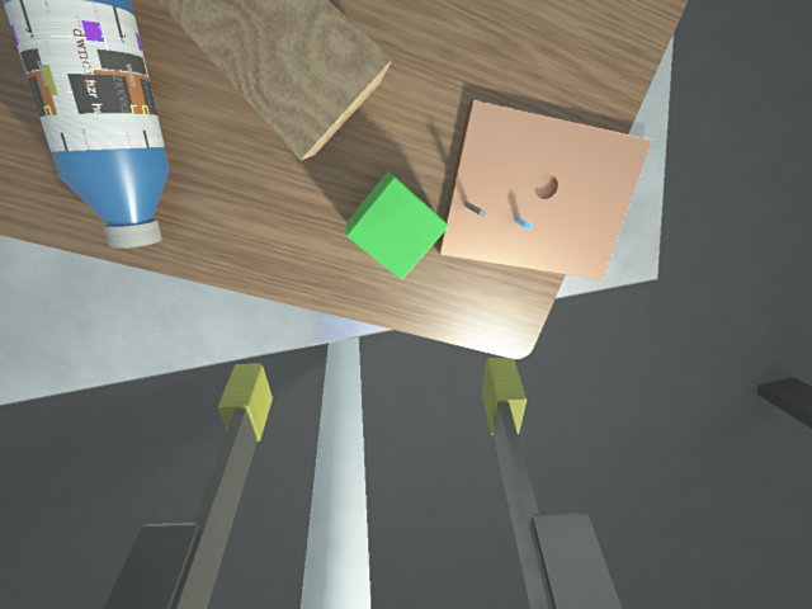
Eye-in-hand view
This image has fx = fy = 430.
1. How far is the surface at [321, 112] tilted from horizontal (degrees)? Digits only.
36
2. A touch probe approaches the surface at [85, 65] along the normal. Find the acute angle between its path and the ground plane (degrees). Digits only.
66
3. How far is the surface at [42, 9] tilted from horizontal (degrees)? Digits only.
0
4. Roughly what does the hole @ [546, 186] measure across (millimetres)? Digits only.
18
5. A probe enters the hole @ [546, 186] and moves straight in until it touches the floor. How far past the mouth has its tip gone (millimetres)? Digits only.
8
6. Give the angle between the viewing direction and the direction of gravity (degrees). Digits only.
22
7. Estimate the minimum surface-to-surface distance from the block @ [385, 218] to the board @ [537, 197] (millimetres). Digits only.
7
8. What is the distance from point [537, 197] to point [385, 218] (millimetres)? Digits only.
122
